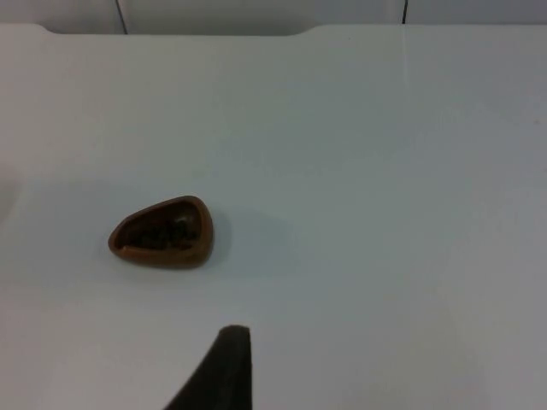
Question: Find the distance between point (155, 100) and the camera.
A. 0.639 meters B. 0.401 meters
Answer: A

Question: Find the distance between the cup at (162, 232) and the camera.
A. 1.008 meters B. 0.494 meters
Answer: B

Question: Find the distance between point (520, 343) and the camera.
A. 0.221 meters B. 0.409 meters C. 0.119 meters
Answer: B

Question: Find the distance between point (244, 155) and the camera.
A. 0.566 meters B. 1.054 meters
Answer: A

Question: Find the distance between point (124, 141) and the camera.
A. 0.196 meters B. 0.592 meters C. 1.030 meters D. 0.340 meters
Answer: B

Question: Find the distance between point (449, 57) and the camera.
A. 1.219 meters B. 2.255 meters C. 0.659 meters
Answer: C

